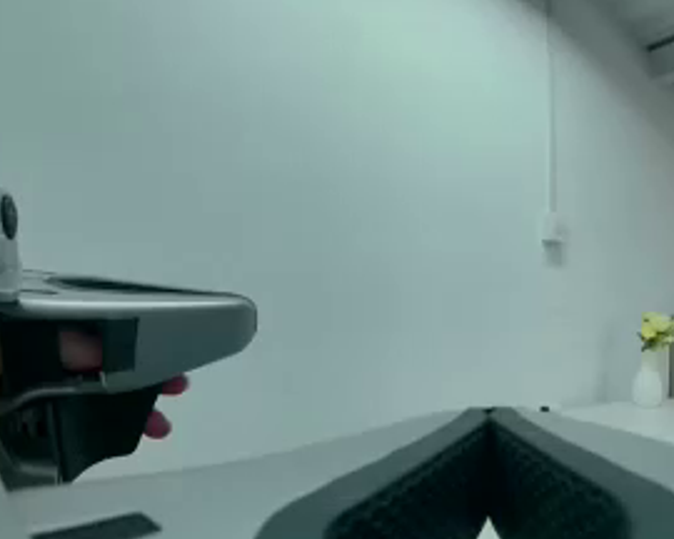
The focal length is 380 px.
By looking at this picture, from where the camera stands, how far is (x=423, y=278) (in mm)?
862

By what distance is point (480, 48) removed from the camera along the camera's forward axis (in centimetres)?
92.1

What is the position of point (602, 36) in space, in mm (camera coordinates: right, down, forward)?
(1105, -1046, 1177)

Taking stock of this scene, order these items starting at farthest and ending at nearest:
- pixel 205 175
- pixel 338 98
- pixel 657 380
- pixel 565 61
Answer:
pixel 565 61 > pixel 657 380 > pixel 338 98 > pixel 205 175

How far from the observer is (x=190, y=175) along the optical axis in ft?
2.30

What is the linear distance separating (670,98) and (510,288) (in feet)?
5.95

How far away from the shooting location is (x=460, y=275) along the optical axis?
0.90 metres

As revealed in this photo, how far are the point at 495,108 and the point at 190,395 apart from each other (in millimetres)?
1002

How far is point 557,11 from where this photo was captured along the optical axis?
1062 mm

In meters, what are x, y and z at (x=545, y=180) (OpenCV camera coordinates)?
(0.626, -0.269, 1.012)

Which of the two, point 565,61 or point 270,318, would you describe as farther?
point 565,61

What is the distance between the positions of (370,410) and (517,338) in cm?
46.0

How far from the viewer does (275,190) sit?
0.75 metres

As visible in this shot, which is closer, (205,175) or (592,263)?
(205,175)

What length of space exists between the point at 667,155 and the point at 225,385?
2155mm

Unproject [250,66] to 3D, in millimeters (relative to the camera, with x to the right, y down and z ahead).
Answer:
(-193, -393, 725)

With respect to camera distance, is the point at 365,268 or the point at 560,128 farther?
the point at 560,128

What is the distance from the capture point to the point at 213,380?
71.8cm

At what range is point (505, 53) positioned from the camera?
0.96m

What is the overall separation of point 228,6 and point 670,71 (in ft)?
6.78

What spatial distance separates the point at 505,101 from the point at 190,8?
83.9cm

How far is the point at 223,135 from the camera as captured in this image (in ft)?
2.35

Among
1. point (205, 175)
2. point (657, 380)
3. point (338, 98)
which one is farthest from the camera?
point (657, 380)
